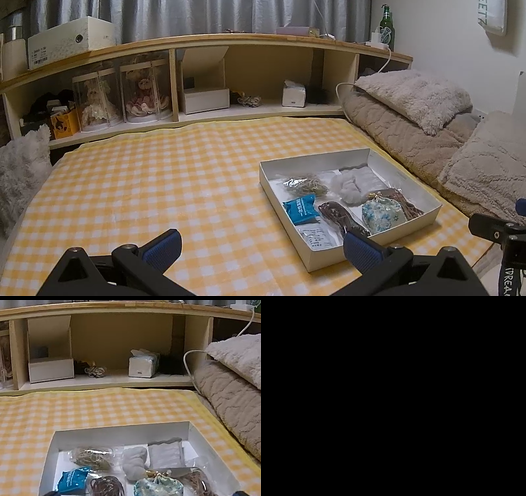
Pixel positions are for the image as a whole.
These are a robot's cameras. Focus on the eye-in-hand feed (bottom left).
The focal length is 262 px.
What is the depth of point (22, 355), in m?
0.856
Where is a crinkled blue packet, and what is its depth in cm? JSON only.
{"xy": [73, 482], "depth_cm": 44.1}
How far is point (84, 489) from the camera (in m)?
0.444
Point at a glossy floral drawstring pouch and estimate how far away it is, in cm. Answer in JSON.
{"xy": [159, 492], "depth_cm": 39.5}
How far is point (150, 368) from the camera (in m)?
0.950
